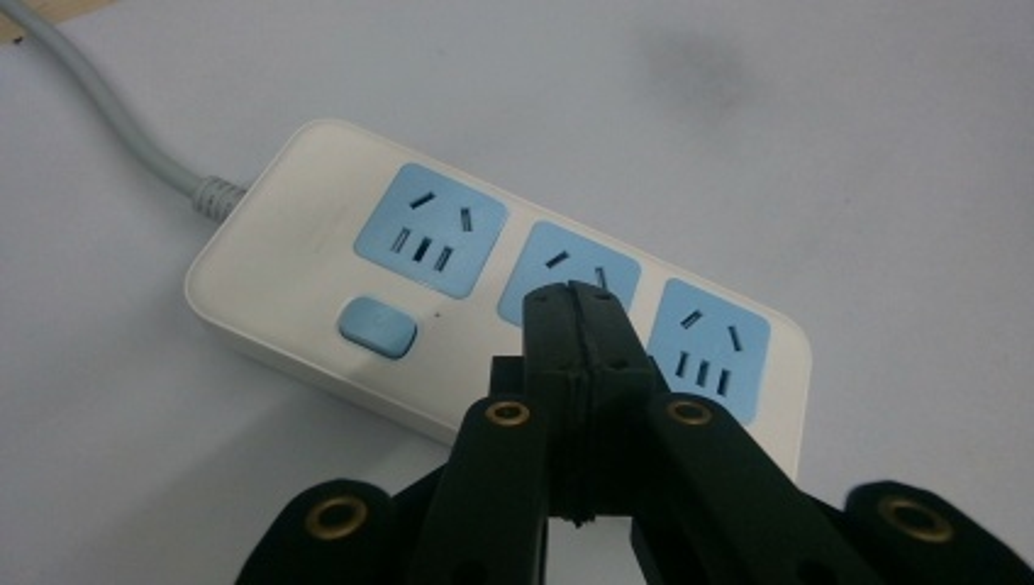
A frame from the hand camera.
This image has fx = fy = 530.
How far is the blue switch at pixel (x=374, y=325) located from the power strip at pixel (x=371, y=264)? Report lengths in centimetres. 1.7 centimetres
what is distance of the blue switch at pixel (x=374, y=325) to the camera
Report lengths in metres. 0.134 metres
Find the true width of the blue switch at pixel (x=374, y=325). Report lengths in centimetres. 1.2 centimetres
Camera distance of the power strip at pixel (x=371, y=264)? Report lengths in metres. 0.141 metres
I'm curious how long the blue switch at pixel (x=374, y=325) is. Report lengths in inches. 0.8 inches
